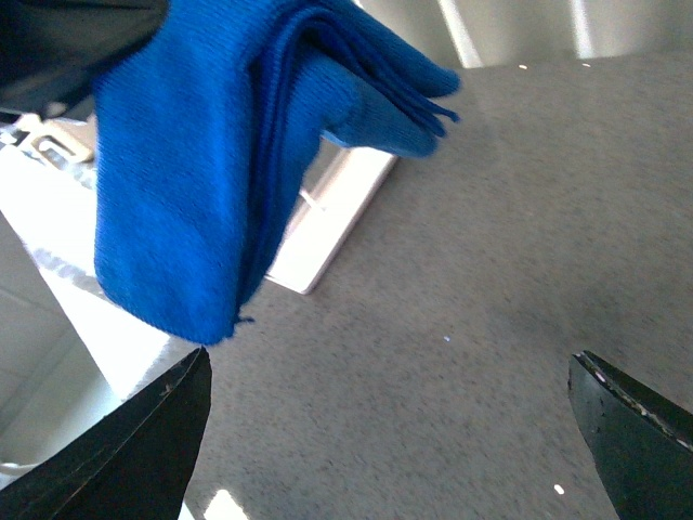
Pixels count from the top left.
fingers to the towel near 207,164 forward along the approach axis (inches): 3
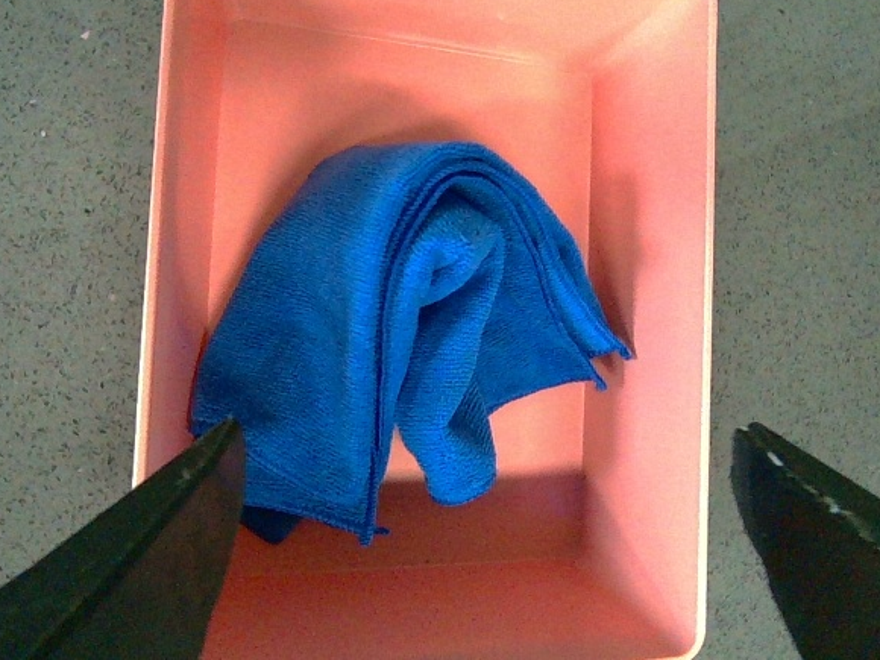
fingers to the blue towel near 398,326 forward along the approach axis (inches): 6
